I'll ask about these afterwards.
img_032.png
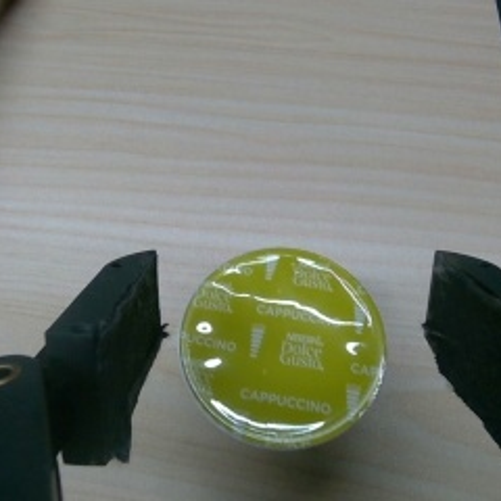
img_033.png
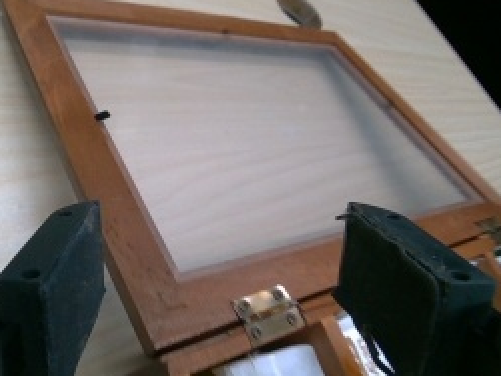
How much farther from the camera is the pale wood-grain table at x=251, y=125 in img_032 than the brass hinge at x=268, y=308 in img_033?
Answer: 5.5 cm
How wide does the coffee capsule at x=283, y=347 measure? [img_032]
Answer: 4.5 cm
